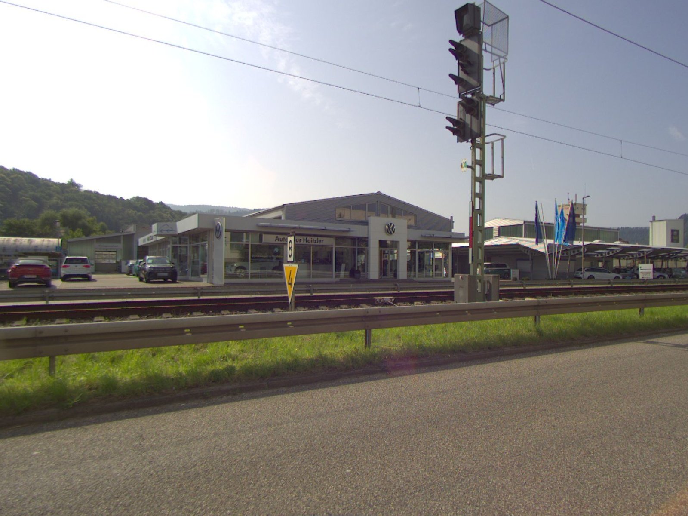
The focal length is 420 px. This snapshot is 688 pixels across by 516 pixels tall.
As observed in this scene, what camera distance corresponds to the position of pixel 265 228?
27632 millimetres

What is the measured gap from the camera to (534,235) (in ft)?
142

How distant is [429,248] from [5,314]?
31661 mm

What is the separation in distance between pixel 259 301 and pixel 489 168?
22.3ft

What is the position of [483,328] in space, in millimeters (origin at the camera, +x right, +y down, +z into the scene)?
(2497, 1206, 7574)

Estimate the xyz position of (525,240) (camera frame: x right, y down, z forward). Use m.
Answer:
(20.84, -1.96, 48.80)

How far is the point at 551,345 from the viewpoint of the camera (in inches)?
294

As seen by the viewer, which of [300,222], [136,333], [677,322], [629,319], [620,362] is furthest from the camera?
[300,222]

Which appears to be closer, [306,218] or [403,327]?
[403,327]

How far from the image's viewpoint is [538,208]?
44787mm

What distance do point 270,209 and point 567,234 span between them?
30736 mm

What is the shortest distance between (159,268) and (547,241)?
130ft

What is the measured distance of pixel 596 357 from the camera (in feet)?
22.0

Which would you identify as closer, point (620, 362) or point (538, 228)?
point (620, 362)

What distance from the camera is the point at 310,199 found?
98.7ft

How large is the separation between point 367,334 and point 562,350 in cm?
336

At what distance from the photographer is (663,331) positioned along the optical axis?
364 inches

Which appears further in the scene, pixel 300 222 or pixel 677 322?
pixel 300 222

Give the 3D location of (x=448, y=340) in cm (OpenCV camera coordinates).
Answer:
(166, 127, 675)

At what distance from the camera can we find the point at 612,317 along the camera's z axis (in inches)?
369

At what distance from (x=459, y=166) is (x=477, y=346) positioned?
17.0ft

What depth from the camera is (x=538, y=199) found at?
45302 millimetres

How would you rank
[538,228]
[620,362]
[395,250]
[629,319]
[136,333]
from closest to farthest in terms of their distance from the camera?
[136,333], [620,362], [629,319], [395,250], [538,228]
